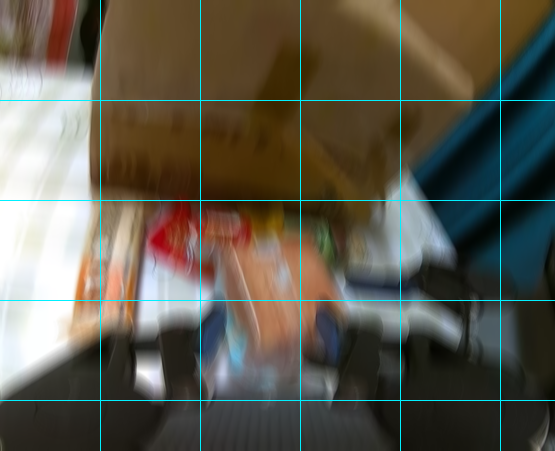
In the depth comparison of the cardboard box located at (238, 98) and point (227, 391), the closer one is point (227, 391).
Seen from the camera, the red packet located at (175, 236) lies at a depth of 20.2 cm.
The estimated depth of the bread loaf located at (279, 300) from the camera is 14.1 cm.
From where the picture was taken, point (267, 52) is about 13.7 cm away.
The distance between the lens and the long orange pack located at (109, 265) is 16.0 cm.
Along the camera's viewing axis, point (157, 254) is 19.0 cm out.
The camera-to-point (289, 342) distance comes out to 13.3 cm.
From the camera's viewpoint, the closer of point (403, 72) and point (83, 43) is point (403, 72).
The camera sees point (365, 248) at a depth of 32.9 cm.
